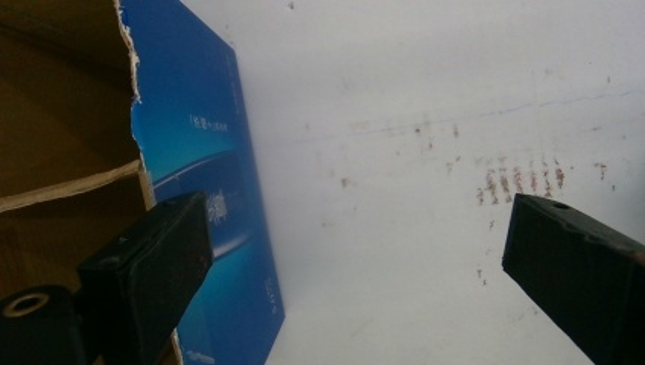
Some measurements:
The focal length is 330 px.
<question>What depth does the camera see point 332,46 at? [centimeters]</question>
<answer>The camera is 27.9 cm from point 332,46.</answer>
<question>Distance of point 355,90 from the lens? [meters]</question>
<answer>0.282 m, roughly.</answer>
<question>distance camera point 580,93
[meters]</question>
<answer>Somewhere near 0.268 m.</answer>
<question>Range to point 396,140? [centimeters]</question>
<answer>Roughly 28.4 cm.</answer>
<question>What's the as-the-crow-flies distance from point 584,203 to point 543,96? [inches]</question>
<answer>The distance is about 3.8 in.</answer>
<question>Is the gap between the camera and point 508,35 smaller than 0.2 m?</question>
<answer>no</answer>
